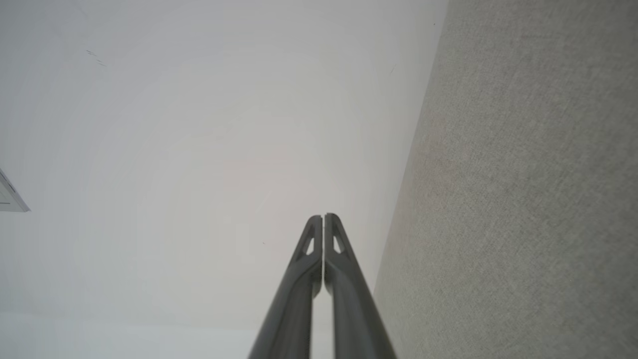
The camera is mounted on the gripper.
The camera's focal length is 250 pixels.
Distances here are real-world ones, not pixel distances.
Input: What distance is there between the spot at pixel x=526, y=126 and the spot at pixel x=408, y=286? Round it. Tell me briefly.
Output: approx 27 cm
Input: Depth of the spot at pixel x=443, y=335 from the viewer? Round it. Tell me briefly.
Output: Somewhere near 25 cm.
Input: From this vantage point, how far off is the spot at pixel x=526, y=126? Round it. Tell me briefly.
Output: I'd estimate 16 cm.
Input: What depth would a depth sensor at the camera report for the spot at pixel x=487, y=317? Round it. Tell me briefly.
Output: Estimated at 19 cm.
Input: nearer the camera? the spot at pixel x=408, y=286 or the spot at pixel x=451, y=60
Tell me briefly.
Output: The spot at pixel x=451, y=60, by the look of it.
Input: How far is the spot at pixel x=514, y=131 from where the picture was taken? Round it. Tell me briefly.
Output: I'd estimate 17 cm.
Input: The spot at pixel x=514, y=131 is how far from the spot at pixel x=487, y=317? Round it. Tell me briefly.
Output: I get 14 cm.
